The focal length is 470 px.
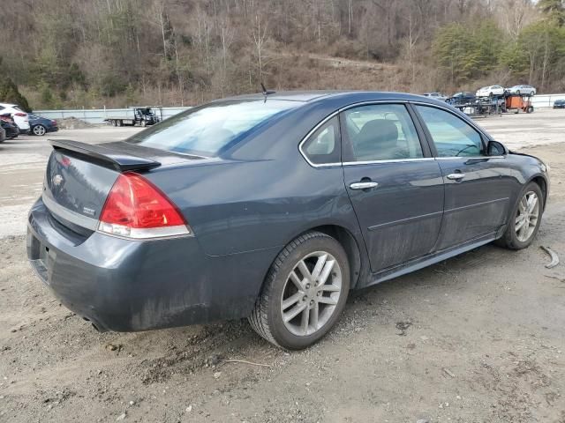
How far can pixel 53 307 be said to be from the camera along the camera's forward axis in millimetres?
3541

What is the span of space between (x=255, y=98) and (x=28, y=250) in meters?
1.91

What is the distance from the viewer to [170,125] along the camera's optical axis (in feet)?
11.7

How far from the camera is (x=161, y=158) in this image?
265 cm

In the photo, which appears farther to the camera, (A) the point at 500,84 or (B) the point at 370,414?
(A) the point at 500,84

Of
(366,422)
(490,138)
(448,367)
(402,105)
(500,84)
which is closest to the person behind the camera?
(366,422)

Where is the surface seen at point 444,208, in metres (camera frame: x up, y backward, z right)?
(0.02, -3.60, 1.25)

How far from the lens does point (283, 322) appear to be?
276cm

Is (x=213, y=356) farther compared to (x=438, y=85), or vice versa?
(x=438, y=85)

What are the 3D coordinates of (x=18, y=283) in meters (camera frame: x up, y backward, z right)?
(-0.62, -4.01, -2.26)

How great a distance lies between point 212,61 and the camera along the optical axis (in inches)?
2889

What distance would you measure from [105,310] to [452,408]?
71.7 inches

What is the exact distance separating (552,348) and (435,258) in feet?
3.38

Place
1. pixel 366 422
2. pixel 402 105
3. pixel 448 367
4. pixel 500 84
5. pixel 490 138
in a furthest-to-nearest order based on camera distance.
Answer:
pixel 500 84 → pixel 490 138 → pixel 402 105 → pixel 448 367 → pixel 366 422

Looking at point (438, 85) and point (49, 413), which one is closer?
point (49, 413)

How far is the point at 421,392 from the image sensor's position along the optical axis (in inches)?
99.1

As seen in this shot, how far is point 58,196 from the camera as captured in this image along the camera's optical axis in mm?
2789

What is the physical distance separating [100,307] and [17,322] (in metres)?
1.45

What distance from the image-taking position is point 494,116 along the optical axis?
118 feet

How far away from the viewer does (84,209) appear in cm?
248

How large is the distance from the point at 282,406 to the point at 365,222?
1.26 metres

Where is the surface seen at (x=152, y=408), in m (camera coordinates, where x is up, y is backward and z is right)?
(-1.01, -2.39, -0.67)

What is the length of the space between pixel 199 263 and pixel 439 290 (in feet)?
7.40
